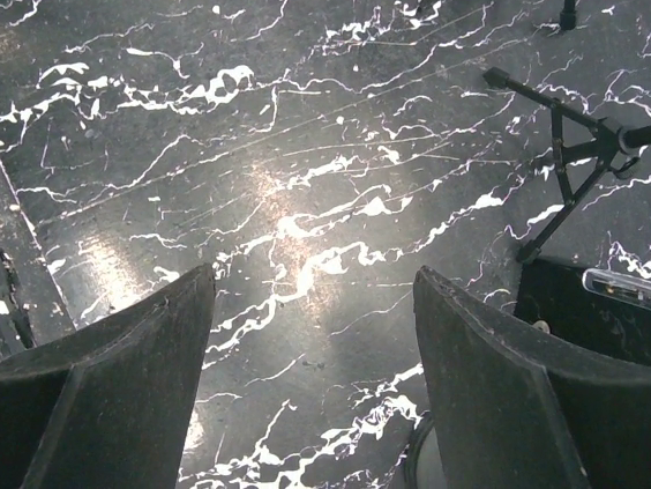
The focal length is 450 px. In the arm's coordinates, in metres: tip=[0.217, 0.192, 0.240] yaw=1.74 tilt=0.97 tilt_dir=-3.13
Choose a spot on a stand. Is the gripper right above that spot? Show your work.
Stand: pixel (612, 139)
Where the gripper would land: (254, 265)
Error right in the image ≈ 0.269 m
Error up in the image ≈ 0.098 m
Image right, in the arm's axes = (cos(yaw), sin(yaw)) = (cos(1.74), sin(1.74)) = (-0.168, 0.986)
Image up, in the arm's axes = (-sin(yaw), cos(yaw)) = (-0.986, -0.168)
Move = error right · image right + error up · image up = 0.269 · (-0.168, 0.986) + 0.098 · (-0.986, -0.168) = (-0.142, 0.249) m
Goal = tip + move = (0.217, 0.192) + (-0.142, 0.249) = (0.075, 0.441) m
Length of the move = √((-0.142)² + 0.249²) = 0.287 m
Lined up (within 0.02 m)? 0.287 ≥ 0.02, so no
